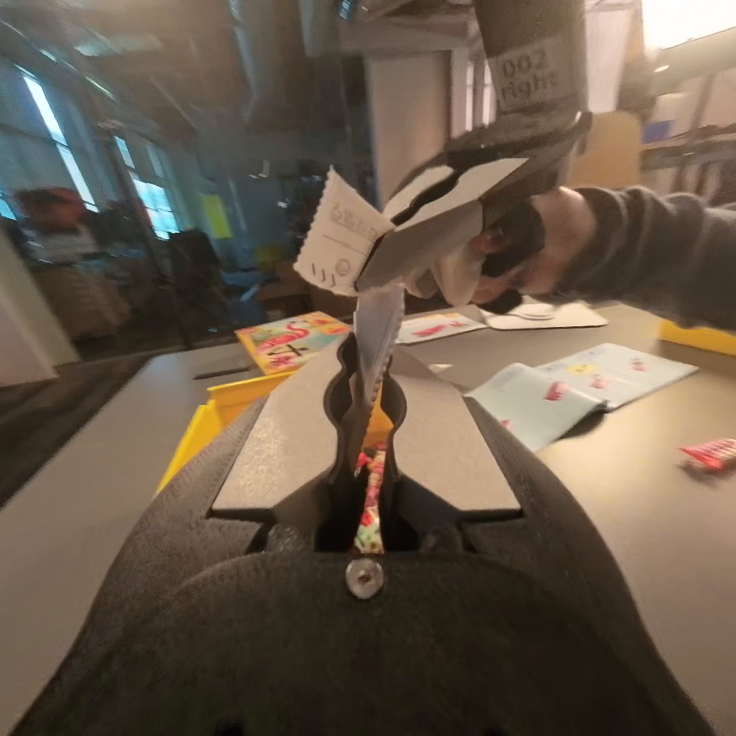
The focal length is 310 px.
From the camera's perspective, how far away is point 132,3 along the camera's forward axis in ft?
8.469

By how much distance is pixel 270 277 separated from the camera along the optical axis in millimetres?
3741

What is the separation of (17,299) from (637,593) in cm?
392.7

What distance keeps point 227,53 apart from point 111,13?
1.156 metres

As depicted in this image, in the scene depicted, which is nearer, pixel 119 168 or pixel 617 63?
pixel 119 168

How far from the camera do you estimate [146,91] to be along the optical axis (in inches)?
152.86

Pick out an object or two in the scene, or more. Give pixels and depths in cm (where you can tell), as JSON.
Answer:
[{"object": "Lego box", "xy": [294, 346], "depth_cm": 52.1}, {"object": "open instruction booklet", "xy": [577, 382]}]

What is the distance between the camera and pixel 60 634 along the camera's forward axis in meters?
0.231

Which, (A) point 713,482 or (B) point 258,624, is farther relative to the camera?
(A) point 713,482

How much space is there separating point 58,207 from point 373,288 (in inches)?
171.43

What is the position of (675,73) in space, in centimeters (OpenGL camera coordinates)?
(76.5, 73.2, -76.8)

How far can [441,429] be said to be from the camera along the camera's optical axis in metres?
0.083

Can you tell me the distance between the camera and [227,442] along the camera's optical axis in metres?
0.079

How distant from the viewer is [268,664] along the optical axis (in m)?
0.041

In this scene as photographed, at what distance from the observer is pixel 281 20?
316.6cm

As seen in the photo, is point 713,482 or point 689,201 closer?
point 689,201

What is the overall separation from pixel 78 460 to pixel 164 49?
15.990 ft

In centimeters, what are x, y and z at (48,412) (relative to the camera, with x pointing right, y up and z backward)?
(-210.1, -29.1, -203.3)
